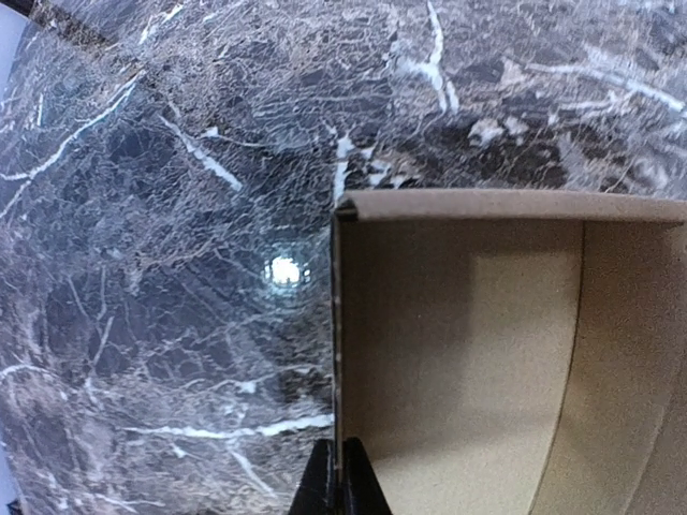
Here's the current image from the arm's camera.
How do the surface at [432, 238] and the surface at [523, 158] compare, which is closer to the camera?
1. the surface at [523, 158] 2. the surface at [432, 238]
2. the surface at [432, 238]
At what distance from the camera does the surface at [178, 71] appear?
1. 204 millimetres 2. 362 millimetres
1. 204 millimetres
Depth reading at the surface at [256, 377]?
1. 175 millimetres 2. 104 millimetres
1. 175 millimetres
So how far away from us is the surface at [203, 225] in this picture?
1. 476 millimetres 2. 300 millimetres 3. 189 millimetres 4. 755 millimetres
3. 189 millimetres
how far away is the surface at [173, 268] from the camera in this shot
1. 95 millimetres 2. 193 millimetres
2. 193 millimetres
